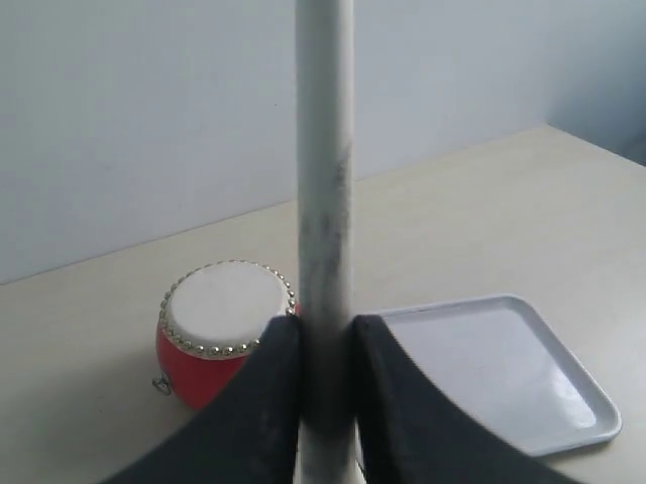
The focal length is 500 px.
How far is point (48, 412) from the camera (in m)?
0.47
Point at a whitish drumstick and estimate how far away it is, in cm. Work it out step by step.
Location: (324, 151)
Edges: (298, 242), (350, 241)
Size in the image = √((350 − 298)² + (242 − 241)²) = 52 px
True size ≈ 1.1 cm
Depth = focal length × true size / size in the image = 500 × 1.1 / 52 = 10.6 cm
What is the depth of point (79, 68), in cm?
53.6
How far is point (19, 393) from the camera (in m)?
0.49
